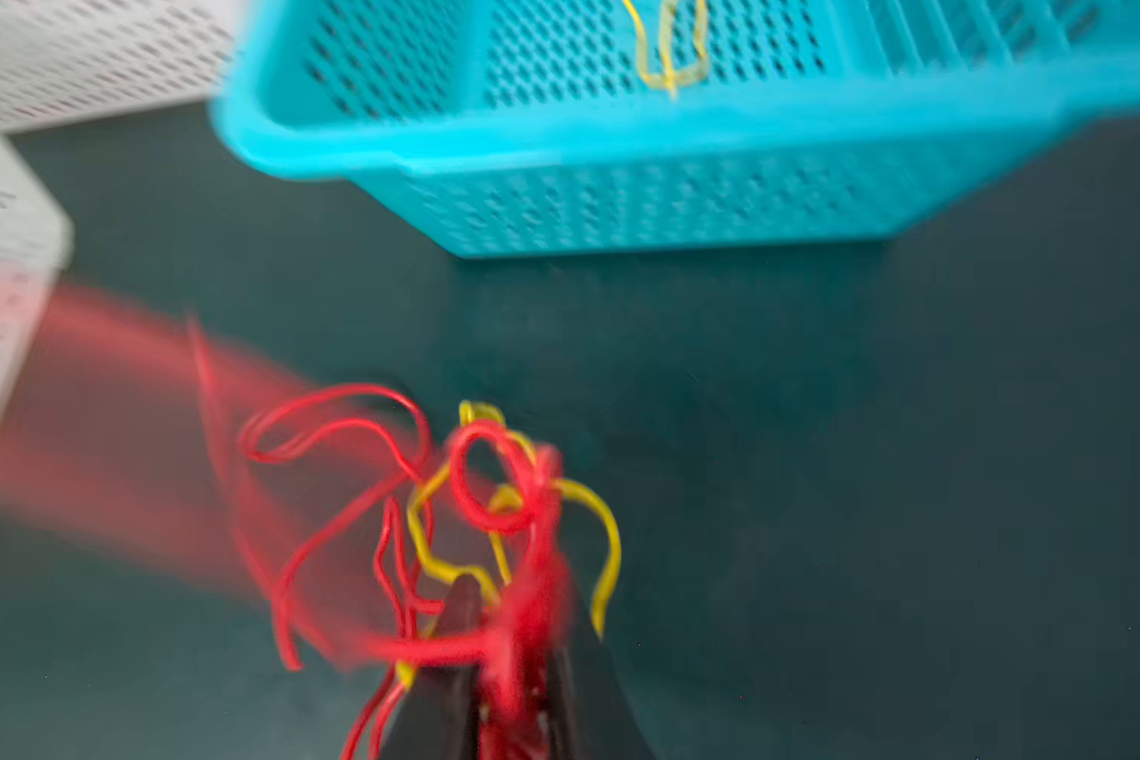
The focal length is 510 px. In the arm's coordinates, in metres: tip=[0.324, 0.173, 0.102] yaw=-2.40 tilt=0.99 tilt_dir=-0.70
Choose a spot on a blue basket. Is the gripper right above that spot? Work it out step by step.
Blue basket: pixel (976, 10)
Going straight down, the gripper lands at: (508, 603)
Offset right in the picture ~ 0.160 m
Offset up in the picture ~ 0.169 m
Picture right, in the arm's axes = (cos(yaw), sin(yaw)) = (cos(-2.40), sin(-2.40)) = (-0.737, -0.675)
Picture up, in the arm's axes = (-sin(yaw), cos(yaw)) = (0.675, -0.737)
Move = offset right * picture right + offset up * picture up = 0.160 * (-0.737, -0.675) + 0.169 * (0.675, -0.737) = (-0.004, -0.233) m
New position = tip + move = (0.324, 0.173) + (-0.004, -0.233) = (0.320, -0.060) m
Distance to move = sqrt((-0.004)**2 + (-0.233)**2) = 0.233 m
Lined up (within 0.02 m)? 0.233 >= 0.02, so no
